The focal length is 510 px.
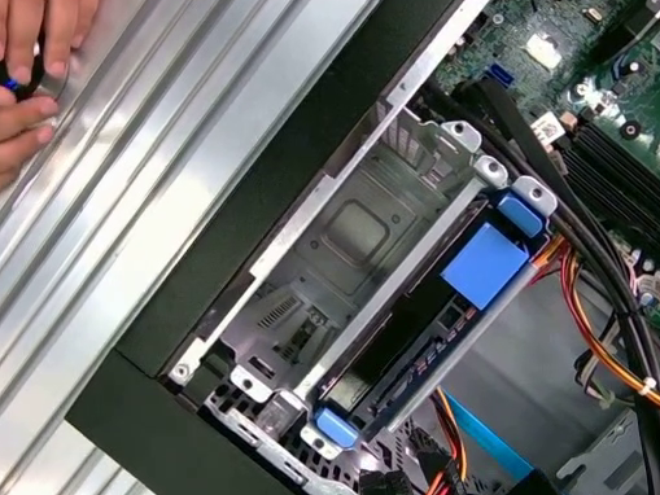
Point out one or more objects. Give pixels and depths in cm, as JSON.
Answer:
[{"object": "drive cage", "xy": [366, 227], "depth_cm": 34.5}, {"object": "disk", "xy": [481, 268], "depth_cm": 18.5}]

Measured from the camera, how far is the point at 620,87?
12.02 inches

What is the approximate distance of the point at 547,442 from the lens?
34.1cm

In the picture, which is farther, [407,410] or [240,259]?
[407,410]

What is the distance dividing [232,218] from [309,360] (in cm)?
9.1

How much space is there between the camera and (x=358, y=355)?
0.197 m

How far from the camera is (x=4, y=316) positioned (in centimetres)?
38.5

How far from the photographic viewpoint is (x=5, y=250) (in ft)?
1.250

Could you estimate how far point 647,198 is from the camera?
0.991 feet

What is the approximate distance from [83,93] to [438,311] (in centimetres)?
30.5

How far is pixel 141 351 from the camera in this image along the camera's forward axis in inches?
7.30

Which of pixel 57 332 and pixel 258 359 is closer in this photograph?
pixel 258 359

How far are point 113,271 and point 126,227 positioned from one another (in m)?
0.033

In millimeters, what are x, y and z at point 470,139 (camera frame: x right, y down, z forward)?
(50, -38, 183)

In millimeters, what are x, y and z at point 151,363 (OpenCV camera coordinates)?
(-64, 42, 186)

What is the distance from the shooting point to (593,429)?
33.6cm

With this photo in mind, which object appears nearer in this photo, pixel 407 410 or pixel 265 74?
pixel 407 410

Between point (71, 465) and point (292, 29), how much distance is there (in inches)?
14.00
